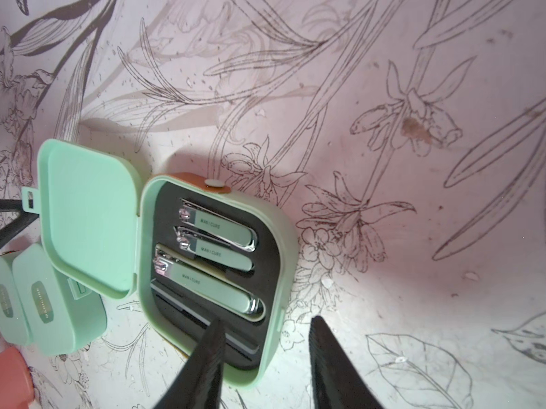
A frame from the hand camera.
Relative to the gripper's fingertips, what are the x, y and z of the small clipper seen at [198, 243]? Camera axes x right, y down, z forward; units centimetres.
[-4.2, -2.6, 4.3]

